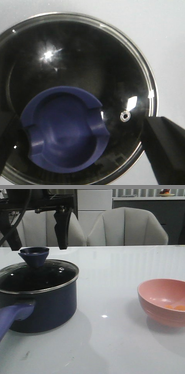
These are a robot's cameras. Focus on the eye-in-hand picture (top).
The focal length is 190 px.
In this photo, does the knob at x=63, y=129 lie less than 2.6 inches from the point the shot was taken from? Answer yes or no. no
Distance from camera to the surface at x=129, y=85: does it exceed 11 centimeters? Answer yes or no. yes
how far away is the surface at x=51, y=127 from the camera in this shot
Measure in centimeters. 12.7 centimeters
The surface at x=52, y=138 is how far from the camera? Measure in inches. 5.0 inches
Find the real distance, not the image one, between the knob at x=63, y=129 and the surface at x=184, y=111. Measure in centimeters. 22.4 centimeters
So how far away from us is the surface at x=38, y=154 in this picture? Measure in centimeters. 12.3 centimeters
